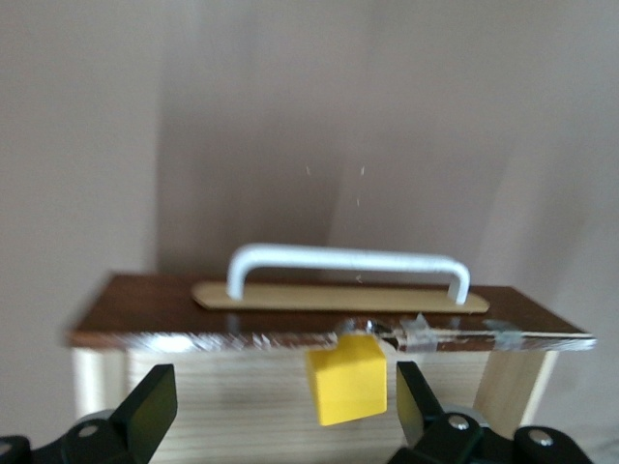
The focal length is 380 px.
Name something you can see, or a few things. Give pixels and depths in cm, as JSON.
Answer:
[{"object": "handle", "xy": [348, 259], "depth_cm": 23.2}, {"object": "block", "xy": [348, 379], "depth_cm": 23.4}]

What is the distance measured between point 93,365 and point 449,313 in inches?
8.90

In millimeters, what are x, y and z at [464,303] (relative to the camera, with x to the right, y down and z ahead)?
(110, 50, 269)

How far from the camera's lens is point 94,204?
32.7 centimetres

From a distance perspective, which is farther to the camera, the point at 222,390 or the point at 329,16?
the point at 329,16

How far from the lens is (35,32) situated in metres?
0.28

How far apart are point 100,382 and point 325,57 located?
294mm

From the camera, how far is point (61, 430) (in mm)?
400

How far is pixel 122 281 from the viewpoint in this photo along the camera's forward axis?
240mm

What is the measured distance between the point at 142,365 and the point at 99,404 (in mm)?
43

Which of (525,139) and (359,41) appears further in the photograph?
(525,139)

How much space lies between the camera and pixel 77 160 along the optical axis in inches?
12.28

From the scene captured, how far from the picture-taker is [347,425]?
0.32 meters

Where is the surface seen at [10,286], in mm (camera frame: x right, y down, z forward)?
(-275, 48, 338)

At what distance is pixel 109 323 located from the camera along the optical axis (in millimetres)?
196

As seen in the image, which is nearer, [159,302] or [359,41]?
[159,302]

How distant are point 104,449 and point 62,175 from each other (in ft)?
0.95

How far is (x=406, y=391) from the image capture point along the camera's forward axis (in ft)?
0.43
